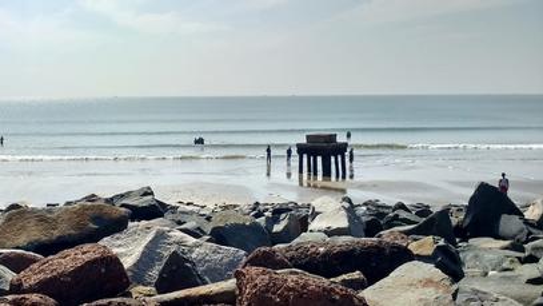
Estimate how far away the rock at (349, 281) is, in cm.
593.0
